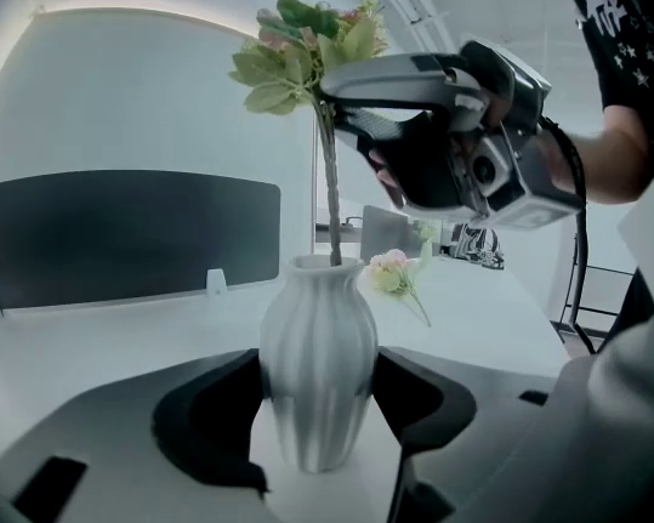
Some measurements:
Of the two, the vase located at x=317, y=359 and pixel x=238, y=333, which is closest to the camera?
vase located at x=317, y=359
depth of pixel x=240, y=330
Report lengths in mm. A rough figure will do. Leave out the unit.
229
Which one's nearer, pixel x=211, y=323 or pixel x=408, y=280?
pixel x=211, y=323
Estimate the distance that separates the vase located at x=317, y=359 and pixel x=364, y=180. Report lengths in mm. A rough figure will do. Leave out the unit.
1138
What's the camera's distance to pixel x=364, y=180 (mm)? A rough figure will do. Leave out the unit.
1045
